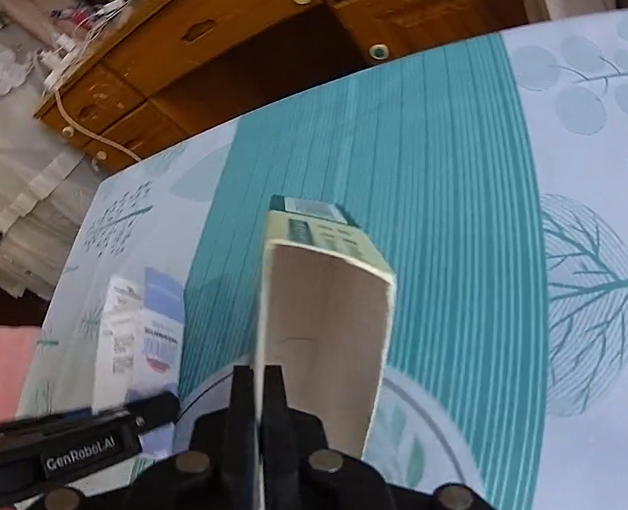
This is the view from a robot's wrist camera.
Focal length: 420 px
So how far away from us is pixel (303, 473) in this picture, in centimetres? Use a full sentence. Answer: Along the camera's viewing axis, pixel (303, 473) is 7.5 centimetres out.
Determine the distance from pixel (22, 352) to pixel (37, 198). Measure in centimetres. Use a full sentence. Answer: The distance from pixel (22, 352) to pixel (37, 198) is 63.6 centimetres.
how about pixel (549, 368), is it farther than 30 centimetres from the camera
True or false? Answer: false
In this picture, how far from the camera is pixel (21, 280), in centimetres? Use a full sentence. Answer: The camera sees pixel (21, 280) at a depth of 176.4 centimetres.
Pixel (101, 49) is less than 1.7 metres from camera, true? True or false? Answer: true
